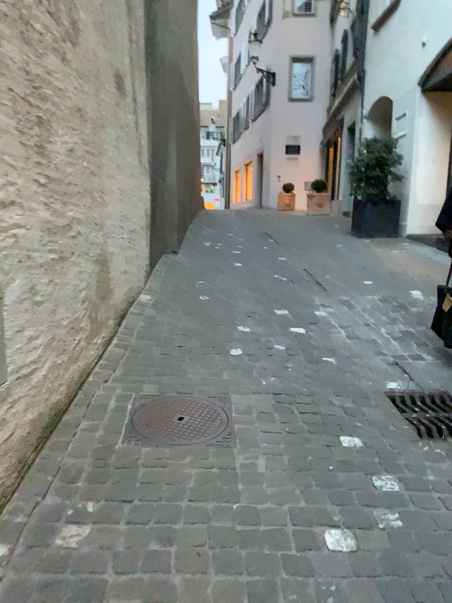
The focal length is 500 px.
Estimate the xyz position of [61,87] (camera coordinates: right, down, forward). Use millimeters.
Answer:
(-725, -918, 2207)

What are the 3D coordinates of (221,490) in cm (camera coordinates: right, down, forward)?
(-1, 74, 190)

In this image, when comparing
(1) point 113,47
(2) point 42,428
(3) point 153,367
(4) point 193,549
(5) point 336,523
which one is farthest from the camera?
(1) point 113,47

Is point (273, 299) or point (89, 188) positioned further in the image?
point (273, 299)

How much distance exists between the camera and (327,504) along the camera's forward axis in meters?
1.84

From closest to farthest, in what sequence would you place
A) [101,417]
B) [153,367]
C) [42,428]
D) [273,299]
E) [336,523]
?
[336,523] → [42,428] → [101,417] → [153,367] → [273,299]

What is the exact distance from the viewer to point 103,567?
4.94 ft

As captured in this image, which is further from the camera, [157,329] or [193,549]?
[157,329]

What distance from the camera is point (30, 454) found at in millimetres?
1906

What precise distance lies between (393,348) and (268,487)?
186 cm

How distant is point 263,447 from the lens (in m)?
2.20

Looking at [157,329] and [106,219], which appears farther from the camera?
[157,329]

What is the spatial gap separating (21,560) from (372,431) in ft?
5.22

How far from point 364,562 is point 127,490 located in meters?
0.87

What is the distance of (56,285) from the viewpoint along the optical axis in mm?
2143

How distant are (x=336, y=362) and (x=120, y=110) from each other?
236 centimetres

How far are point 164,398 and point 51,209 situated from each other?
1133 mm

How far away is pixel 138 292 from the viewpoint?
14.4 feet

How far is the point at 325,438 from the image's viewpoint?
2.30 meters

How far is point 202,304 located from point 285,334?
897 mm

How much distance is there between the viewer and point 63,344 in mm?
2242

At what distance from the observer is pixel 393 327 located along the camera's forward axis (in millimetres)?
3859

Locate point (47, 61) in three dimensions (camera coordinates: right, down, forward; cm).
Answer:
(-73, -96, 205)
